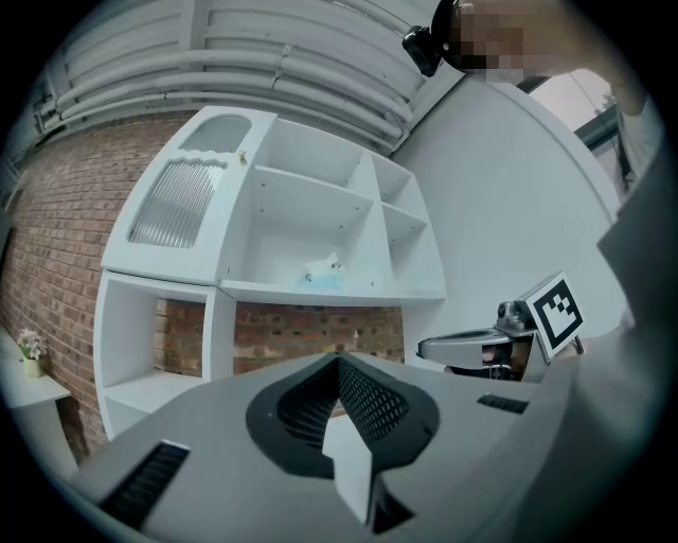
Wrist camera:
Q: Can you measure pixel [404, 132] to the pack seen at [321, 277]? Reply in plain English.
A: Measured in 3D, the distance from pixel [404, 132] to the pack seen at [321, 277] is 53.4 inches.
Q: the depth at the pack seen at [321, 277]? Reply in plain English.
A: The pack seen at [321, 277] sits 15.0 inches from the camera.
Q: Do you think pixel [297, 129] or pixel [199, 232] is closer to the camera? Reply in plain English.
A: In this photo, of pixel [297, 129] and pixel [199, 232], the one closer to the camera is pixel [199, 232].
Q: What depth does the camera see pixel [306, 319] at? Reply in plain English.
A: The camera sees pixel [306, 319] at a depth of 23.6 inches.
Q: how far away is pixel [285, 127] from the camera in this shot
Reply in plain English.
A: Pixel [285, 127] sits 18.6 inches from the camera.
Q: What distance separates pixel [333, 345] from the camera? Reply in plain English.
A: Relative to the camera, pixel [333, 345] sits at a depth of 24.3 inches.
